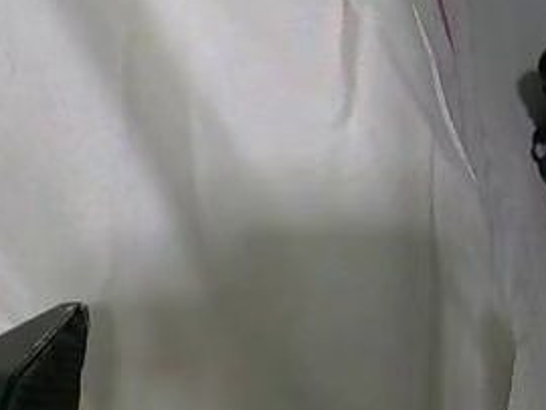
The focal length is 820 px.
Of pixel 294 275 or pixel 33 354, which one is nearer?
pixel 33 354

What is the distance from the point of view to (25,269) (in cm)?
12.8

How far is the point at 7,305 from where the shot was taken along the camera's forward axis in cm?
12.6

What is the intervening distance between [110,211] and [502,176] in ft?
2.12

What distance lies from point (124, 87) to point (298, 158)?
0.03 m

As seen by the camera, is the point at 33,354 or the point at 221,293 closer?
the point at 33,354

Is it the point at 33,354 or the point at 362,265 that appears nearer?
the point at 33,354

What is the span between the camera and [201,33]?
155mm

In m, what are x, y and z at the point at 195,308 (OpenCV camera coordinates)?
(-0.013, 0.017, 0.141)

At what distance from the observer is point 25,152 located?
0.13 m

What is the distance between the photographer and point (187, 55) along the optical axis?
152 millimetres

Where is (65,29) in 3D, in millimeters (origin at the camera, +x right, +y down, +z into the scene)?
(-36, -30, 141)

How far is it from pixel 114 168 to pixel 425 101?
6.5 cm

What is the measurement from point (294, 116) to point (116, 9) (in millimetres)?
38

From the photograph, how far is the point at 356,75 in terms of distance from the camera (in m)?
0.16

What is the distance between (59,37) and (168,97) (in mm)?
22

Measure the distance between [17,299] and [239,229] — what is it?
0.04 metres

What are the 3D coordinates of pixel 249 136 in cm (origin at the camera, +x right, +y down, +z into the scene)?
(-0.5, -1.3, 15.5)

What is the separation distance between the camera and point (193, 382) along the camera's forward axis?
136 millimetres

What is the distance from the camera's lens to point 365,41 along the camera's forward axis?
167mm

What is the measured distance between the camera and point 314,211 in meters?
0.15
